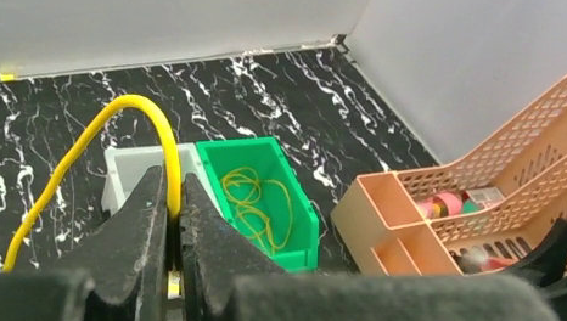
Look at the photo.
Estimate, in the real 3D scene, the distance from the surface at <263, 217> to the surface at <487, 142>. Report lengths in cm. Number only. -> 33.6
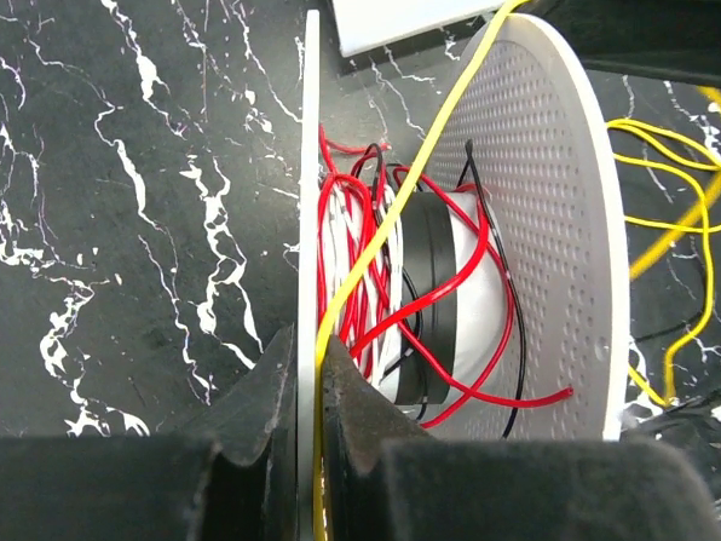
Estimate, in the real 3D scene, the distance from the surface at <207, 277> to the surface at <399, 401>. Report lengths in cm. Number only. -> 20.4
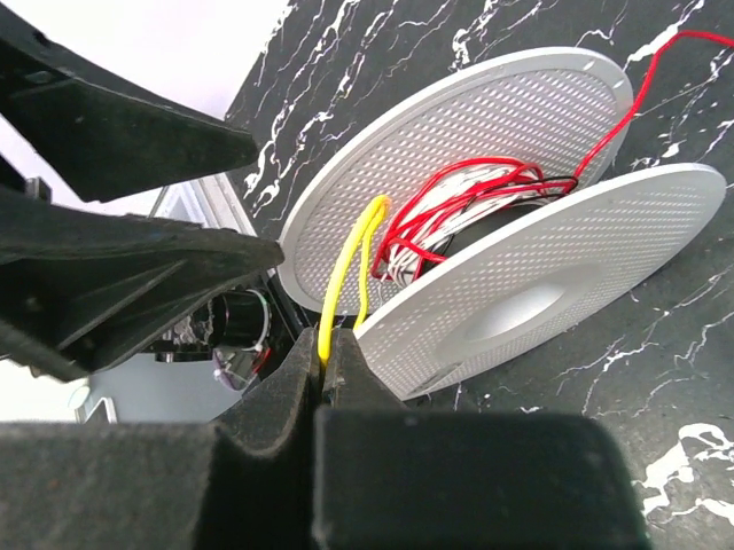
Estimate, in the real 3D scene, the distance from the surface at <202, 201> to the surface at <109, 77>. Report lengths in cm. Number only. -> 49.4
